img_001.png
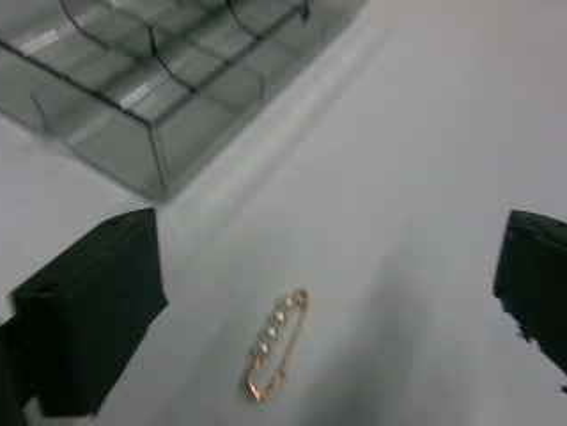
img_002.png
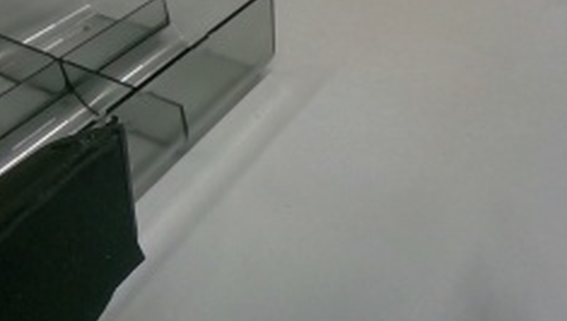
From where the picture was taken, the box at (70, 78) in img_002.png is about 21.7 cm away.
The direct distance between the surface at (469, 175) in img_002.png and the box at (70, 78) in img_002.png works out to 16.1 cm.
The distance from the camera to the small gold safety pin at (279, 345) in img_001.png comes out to 12.5 cm.
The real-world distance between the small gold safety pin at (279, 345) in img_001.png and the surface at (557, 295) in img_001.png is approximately 8.0 cm.
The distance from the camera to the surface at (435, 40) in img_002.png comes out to 25.9 cm.
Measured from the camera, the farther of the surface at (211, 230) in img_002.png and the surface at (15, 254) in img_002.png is the surface at (211, 230) in img_002.png.
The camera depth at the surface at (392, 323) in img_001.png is 13.3 cm.
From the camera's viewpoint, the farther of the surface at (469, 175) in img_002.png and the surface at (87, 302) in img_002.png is the surface at (469, 175) in img_002.png.
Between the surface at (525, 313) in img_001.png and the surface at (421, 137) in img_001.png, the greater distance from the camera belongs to the surface at (421, 137) in img_001.png.
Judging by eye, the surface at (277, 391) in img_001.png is 11.7 cm from the camera.
